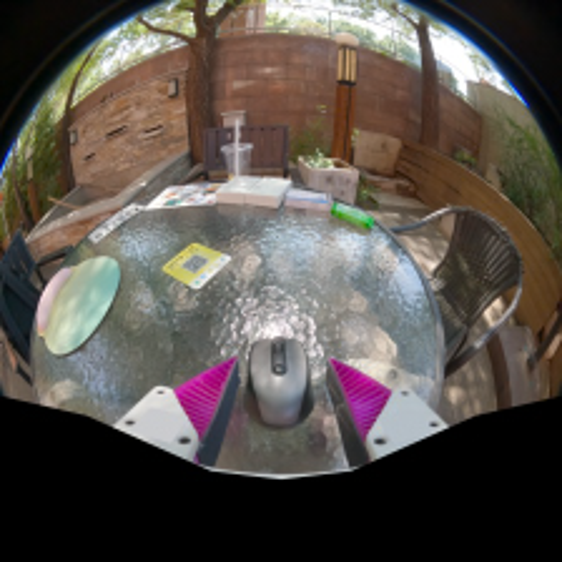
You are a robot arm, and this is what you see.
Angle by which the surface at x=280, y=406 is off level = 37 deg
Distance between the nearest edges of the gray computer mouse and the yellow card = 13.8cm
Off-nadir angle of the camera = 45 deg
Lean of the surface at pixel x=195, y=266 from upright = 88 deg
